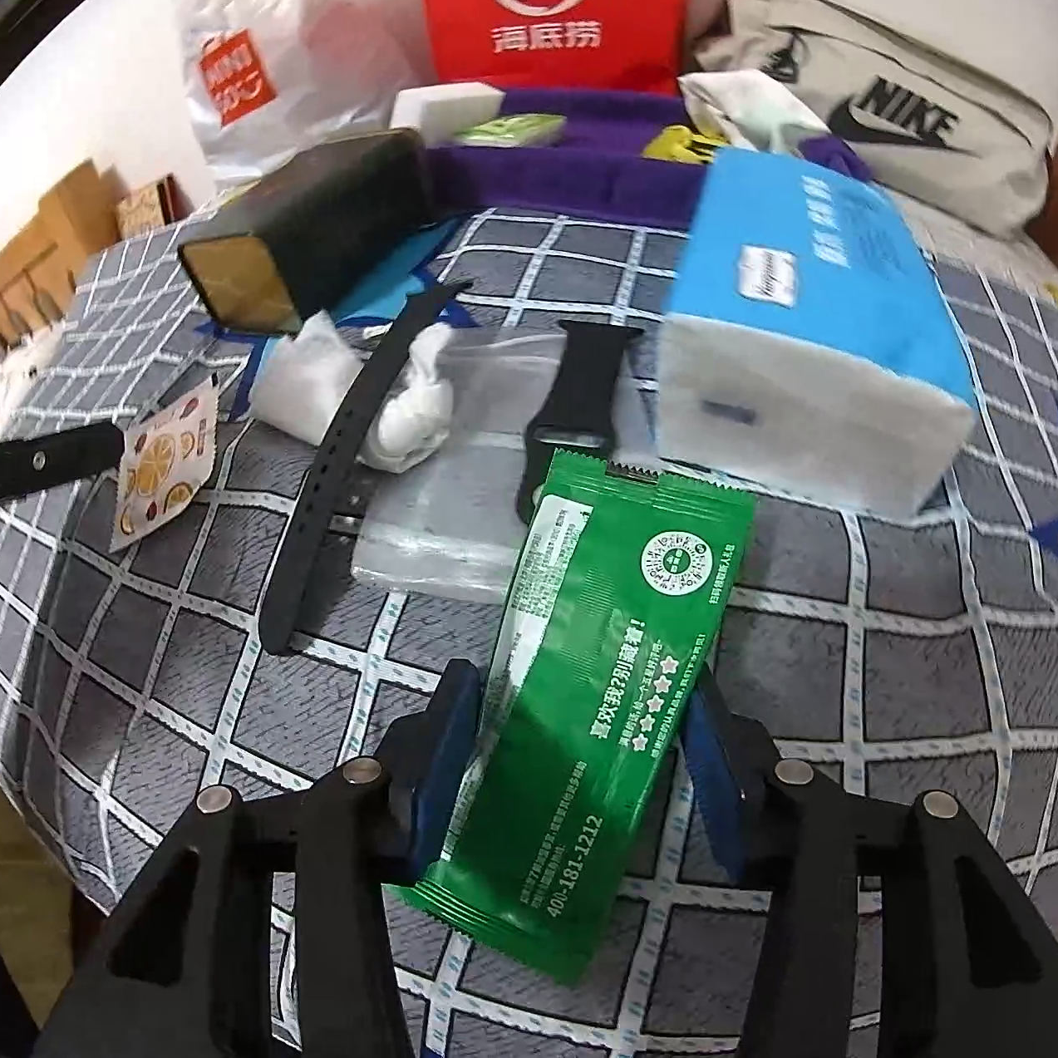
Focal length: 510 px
Query: From the camera's angle, does the blue tissue pack head right if it's pushed away from the green packet at pixel (617, 685)?
Result: yes
Query: Which direction should a lid resting on the blue tissue pack be shifted in the image to cover the green packet at pixel (617, 685) instead, right or left?
Result: left
Query: In a y-up frame laid over the photo, is the y component of the offset vector from the blue tissue pack toward the green packet at pixel (617, 685) positive or negative?
Result: negative
Query: If pixels are streamed from the bottom row upward, does the blue tissue pack arrive after the green packet at pixel (617, 685)?
Result: yes
